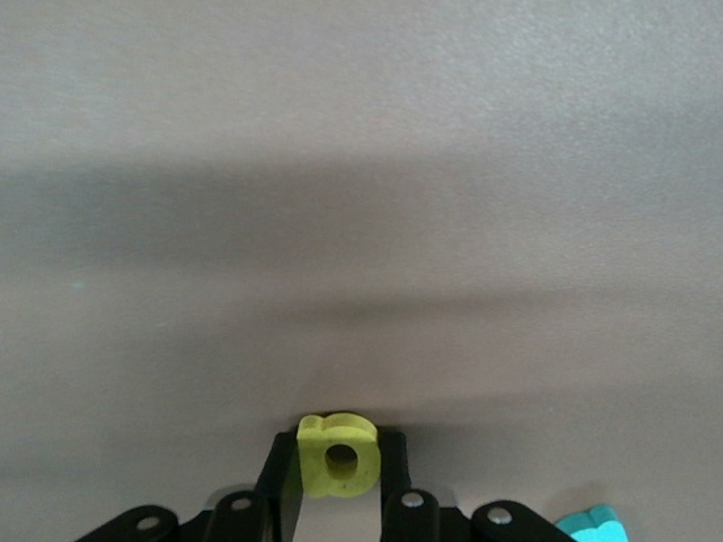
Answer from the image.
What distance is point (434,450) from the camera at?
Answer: 15.9 centimetres
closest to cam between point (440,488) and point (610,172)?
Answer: Point (610,172)
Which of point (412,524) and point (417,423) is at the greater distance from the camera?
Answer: Point (417,423)
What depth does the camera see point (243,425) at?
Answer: 15.8 centimetres
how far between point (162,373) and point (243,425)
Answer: 2.9 centimetres
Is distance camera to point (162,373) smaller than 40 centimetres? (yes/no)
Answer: Yes
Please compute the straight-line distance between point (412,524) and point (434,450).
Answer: 5.2 centimetres
